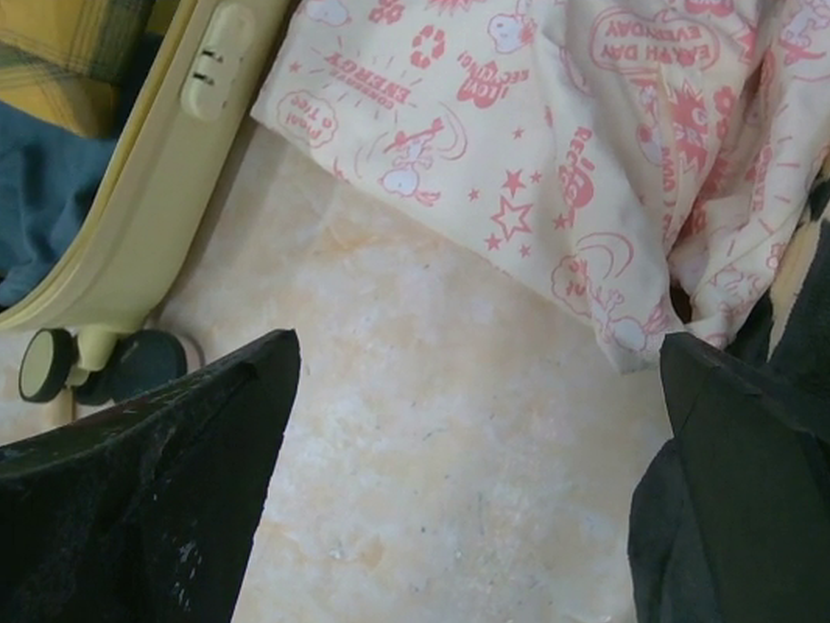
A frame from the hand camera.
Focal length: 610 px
Which side of the jaws is the black wheel @ (52, 352) on in the picture, left or right?
Answer: left
Does a 30 centimeters forward stroke of the gripper carry the fingertips past the black wheel @ (52, 352)? Reply YES or NO.
Answer: YES
